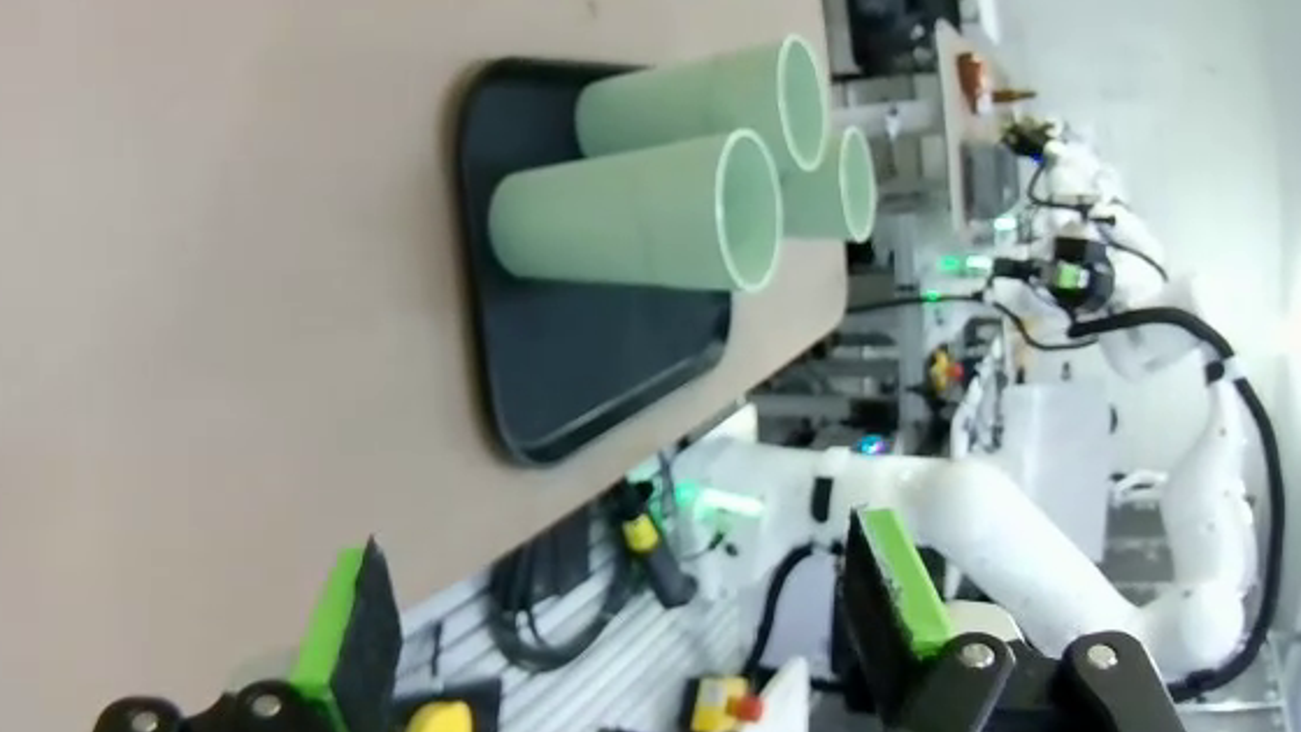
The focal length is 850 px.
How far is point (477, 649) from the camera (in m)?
0.700
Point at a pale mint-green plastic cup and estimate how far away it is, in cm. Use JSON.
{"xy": [677, 214], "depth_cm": 43.2}
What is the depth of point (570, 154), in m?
0.591
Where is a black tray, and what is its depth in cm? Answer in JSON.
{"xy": [572, 354], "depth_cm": 58.5}
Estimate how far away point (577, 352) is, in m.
0.588
